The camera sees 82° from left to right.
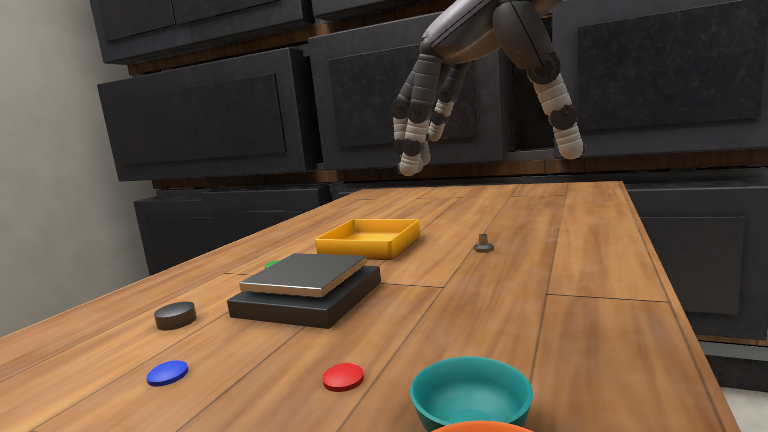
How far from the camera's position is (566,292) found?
1.795 feet

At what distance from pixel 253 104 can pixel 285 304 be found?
156.8cm

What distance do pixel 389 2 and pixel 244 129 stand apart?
2.716 feet

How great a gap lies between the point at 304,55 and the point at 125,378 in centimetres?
167.6

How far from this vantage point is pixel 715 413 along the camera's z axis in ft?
1.051

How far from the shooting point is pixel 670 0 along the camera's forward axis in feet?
4.184

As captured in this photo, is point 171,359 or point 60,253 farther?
point 60,253

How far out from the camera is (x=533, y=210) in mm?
984

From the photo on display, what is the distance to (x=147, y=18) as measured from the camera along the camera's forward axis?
2.040m

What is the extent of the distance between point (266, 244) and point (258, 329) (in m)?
0.412

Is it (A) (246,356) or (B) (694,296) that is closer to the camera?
(A) (246,356)

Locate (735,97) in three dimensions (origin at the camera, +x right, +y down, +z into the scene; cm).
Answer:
(99.5, -33.5, 125.8)

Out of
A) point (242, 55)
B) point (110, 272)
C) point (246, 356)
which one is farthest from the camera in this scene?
point (110, 272)

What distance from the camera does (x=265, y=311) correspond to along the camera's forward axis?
545mm

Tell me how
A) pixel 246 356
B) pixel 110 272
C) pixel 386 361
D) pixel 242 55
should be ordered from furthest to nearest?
pixel 110 272 > pixel 242 55 > pixel 246 356 > pixel 386 361

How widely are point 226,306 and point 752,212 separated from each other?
1.491 metres

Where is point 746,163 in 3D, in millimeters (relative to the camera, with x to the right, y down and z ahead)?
(1115, -161, 1366)

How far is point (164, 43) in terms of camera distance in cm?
205.1

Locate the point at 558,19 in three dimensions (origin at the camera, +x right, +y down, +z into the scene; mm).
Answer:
(549, -618, 1398)

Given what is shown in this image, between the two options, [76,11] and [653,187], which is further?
[76,11]

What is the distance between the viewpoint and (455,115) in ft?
5.196

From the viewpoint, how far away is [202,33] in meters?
1.953

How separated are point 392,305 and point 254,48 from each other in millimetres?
1749
